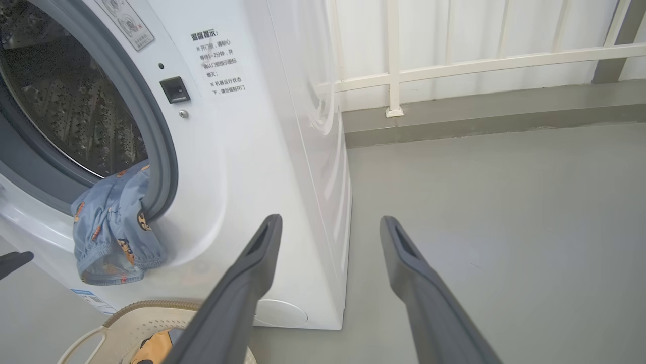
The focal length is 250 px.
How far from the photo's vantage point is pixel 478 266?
48.5 centimetres

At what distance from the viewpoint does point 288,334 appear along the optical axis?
1.487ft

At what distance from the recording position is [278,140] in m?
0.21

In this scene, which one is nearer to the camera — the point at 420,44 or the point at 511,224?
the point at 511,224

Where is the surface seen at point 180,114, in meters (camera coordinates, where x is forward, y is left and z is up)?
(0.229, 0.134, 0.062)

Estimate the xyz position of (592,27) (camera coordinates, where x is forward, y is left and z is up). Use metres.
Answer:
(0.714, -0.851, 0.483)

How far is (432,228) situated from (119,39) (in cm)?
62.2

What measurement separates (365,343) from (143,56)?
49.6cm

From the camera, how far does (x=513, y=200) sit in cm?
59.6

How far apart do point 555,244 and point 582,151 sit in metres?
0.41

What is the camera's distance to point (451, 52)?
0.80 metres

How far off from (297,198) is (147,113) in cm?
16.7

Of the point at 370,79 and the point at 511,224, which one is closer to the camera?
the point at 511,224

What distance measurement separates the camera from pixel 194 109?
22.5 cm

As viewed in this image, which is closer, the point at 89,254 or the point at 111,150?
the point at 89,254

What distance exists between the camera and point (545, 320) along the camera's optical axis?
0.38 meters

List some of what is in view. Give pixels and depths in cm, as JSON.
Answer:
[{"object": "low kerb", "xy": [471, 113], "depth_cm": 85.1}]

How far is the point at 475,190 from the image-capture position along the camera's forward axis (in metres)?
0.65
